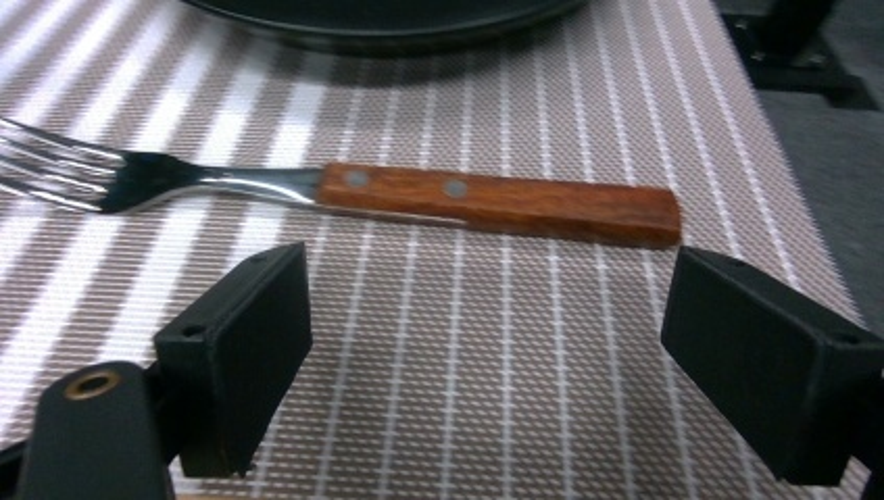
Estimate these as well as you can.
the fork near (90,178) ↔ the black plate near (349,26) distance (cm) = 9
physical length of the brown wooden handle (cm) = 10
the brown wooden handle observed depth (cm) = 12
lens-to-black plate distance (cm) = 14
